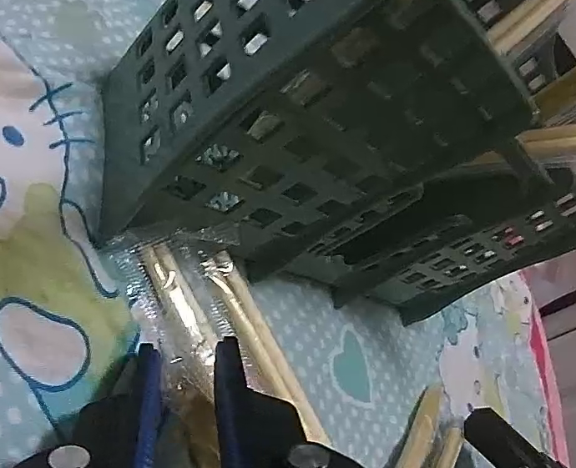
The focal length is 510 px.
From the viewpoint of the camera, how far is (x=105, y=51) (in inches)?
6.54

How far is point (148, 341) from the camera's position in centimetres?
12.9

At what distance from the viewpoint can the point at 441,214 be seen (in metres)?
0.171

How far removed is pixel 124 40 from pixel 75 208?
0.083m

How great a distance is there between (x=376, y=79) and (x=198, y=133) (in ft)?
0.133

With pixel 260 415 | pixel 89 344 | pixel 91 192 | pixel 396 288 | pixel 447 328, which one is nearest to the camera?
pixel 260 415

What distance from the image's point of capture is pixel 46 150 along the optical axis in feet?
0.416

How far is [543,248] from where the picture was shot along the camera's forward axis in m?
0.204

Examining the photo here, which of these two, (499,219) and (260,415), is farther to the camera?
(499,219)

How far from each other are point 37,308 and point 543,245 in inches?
7.54

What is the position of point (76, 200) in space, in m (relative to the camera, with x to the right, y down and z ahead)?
(-0.056, -0.009, 0.128)

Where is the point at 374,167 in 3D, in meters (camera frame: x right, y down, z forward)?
(0.023, -0.017, 0.134)

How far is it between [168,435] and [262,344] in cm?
4.3

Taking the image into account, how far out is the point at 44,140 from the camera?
12.8 cm

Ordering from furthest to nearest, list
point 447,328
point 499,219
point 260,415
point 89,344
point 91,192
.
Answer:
point 447,328, point 499,219, point 91,192, point 89,344, point 260,415

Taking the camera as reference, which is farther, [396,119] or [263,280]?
[263,280]

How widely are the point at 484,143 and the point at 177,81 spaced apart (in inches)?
3.26

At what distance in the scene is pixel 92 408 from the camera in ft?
0.293

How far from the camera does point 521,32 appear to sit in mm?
162

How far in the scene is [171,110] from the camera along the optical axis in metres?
0.125

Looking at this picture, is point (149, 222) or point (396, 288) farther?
point (396, 288)

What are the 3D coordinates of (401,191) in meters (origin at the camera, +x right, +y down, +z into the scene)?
(0.032, -0.012, 0.141)

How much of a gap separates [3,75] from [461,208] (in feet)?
0.488
